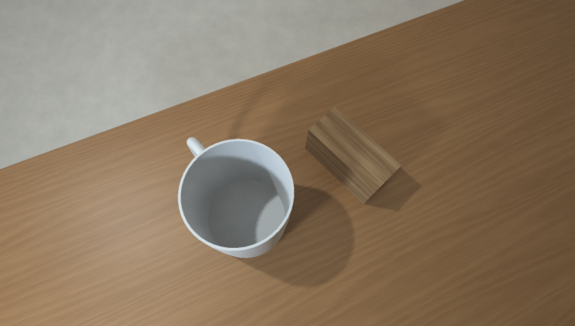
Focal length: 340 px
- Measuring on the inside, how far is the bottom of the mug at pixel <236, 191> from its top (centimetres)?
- 10.2 cm
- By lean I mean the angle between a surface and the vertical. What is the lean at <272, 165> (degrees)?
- 1°
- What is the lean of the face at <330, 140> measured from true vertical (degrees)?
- 90°
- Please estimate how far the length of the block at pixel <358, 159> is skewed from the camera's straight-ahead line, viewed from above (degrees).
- 48°
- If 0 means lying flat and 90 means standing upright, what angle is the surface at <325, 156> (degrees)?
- 90°
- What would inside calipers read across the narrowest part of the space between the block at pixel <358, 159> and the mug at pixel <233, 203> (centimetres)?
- 6.1 cm
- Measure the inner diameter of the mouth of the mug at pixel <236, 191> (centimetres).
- 9.5 cm
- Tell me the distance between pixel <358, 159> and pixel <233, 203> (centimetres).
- 15.0 cm
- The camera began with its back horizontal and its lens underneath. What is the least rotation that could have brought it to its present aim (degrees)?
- 21°
